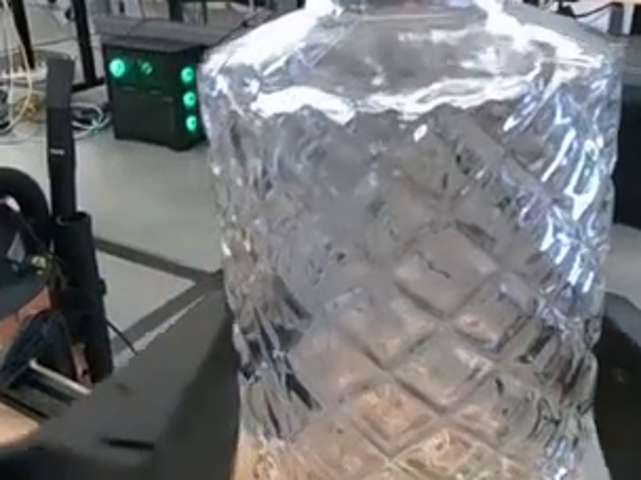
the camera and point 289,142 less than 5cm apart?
No
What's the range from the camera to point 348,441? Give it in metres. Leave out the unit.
0.085
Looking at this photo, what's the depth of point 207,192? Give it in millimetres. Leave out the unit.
2949
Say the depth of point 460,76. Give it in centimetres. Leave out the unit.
6.9
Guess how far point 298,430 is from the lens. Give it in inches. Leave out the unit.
3.4
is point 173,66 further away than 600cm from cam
No
